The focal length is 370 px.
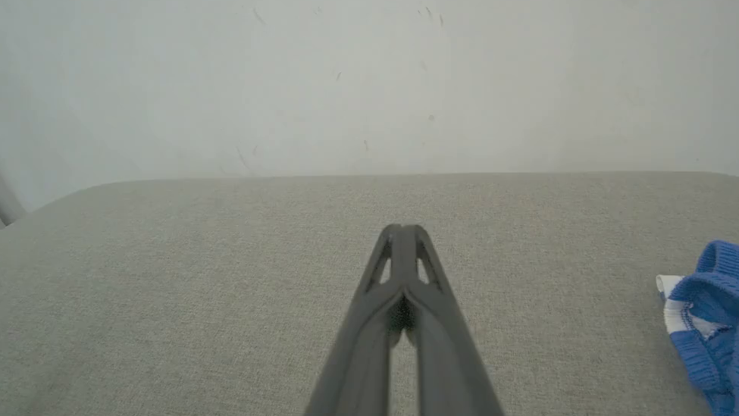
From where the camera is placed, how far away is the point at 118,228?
483 mm

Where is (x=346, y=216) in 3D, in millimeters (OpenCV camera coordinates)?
(-25, 9, 423)

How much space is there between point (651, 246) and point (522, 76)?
34.3 centimetres

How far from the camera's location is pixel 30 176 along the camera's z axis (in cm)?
96.9

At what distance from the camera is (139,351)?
30.2 centimetres

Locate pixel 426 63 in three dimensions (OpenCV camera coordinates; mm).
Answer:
(90, -233, 586)

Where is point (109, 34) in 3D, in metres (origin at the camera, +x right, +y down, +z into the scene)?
(-0.480, -0.321, 0.705)

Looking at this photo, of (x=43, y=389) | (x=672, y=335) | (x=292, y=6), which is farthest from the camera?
(x=292, y=6)

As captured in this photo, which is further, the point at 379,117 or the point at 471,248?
the point at 379,117

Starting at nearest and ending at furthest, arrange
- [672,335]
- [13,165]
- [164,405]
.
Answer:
[672,335] < [164,405] < [13,165]

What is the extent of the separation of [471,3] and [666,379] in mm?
512

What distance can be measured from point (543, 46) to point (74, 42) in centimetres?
85.2

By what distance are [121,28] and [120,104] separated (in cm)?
15.8

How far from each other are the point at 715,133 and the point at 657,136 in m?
0.086

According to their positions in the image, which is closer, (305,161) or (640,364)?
(640,364)

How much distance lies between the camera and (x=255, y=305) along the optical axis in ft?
1.046

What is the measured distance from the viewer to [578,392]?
0.719 feet

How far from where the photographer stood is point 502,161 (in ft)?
2.098

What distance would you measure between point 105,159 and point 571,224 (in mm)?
951

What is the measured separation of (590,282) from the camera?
0.938 feet

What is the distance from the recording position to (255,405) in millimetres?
252

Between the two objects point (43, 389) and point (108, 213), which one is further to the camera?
point (108, 213)

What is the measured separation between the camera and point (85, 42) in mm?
728
